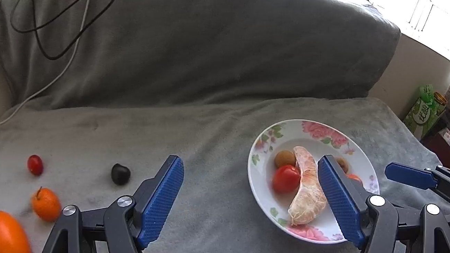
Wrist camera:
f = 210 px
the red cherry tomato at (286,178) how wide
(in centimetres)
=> approx. 3.1 centimetres
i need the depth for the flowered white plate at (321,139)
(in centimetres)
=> approx. 29.8 centimetres
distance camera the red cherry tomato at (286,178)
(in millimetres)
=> approx. 222 millimetres
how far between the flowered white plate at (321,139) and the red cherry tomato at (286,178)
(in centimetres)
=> approx. 10.3 centimetres
